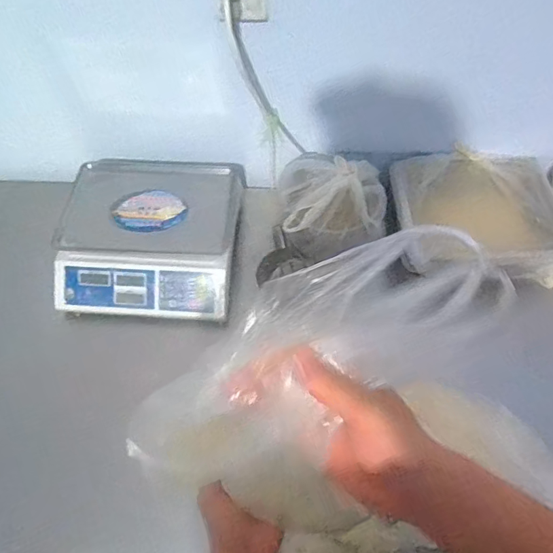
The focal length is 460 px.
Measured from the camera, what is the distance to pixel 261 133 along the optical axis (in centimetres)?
100.1

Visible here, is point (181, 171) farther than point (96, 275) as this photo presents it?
Yes

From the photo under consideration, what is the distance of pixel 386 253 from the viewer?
0.28 meters

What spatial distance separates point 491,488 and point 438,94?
0.83 metres

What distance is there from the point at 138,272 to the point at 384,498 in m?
0.69

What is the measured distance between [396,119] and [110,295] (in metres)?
0.72

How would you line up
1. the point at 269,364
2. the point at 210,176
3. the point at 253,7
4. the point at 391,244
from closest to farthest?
the point at 391,244 → the point at 269,364 → the point at 253,7 → the point at 210,176

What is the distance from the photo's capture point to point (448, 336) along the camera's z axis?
0.95m

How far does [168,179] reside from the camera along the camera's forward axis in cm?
101.2

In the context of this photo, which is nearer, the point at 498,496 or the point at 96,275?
the point at 498,496

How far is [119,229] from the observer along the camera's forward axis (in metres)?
0.93

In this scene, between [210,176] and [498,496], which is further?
[210,176]

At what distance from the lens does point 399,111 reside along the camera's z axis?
101.4 cm

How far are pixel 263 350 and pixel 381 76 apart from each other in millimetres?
832

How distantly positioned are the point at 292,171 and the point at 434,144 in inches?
12.92

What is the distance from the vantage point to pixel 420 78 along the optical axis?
93.6 cm

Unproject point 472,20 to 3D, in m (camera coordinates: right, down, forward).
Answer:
(0.350, -0.458, 0.824)

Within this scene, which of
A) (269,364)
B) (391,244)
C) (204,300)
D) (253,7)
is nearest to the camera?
(391,244)

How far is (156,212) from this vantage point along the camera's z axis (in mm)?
945

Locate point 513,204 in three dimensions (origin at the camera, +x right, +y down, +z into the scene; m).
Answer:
(0.501, -0.151, 0.973)

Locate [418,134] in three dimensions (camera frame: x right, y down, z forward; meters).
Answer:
(0.320, -0.320, 1.044)

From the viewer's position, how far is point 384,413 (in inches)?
12.28

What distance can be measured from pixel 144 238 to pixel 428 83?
65.5 cm
